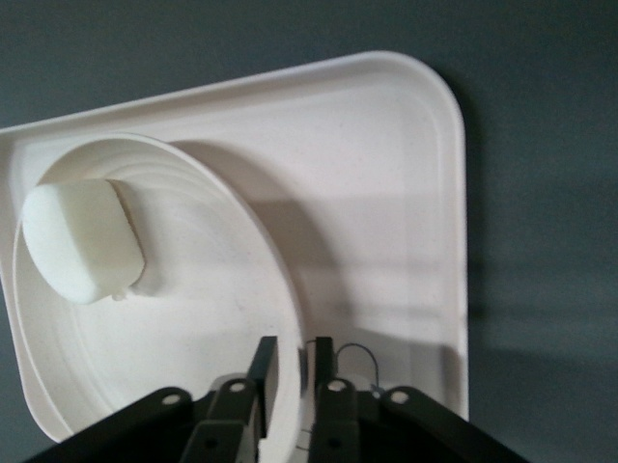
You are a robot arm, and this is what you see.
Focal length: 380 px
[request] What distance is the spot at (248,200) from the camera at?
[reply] The spot at (248,200) sits about 0.178 m away.
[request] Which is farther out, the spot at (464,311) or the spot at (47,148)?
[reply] Farther: the spot at (47,148)
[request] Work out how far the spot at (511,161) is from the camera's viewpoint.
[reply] Approximately 0.133 m.
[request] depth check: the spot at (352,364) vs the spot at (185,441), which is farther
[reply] The spot at (352,364), it's more distant.
